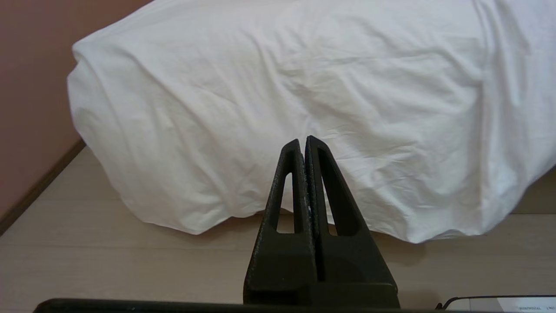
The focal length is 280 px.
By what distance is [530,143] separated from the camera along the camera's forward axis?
16.52 inches

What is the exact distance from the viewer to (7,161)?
1010 millimetres

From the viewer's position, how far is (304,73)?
51.2 cm

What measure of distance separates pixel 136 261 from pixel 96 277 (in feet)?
0.381

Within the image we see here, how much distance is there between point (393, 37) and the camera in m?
0.482

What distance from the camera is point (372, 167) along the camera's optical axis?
53.5 cm

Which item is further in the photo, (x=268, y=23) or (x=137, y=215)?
(x=137, y=215)

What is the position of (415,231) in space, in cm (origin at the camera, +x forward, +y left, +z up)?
(55.3, -27.0, -14.3)

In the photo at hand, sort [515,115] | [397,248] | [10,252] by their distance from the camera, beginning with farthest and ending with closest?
[10,252] > [397,248] > [515,115]

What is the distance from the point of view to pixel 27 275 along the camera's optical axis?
2.782 ft

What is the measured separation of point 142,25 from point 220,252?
613 millimetres

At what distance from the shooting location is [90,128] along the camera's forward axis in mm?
627

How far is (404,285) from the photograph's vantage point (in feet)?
2.297

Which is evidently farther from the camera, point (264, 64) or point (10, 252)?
point (10, 252)

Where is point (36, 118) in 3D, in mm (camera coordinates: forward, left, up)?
(1123, 972, 164)

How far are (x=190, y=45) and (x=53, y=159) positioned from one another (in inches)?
40.81

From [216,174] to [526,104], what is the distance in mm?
561

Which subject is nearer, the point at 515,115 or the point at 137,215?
the point at 515,115

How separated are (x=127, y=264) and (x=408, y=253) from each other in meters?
0.808

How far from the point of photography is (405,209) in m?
0.549

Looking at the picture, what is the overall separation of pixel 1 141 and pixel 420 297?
1424 millimetres

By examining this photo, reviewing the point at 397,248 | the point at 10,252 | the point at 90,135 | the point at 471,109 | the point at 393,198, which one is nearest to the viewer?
the point at 471,109

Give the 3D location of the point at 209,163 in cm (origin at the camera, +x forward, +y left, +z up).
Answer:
(60.9, 14.8, -0.9)
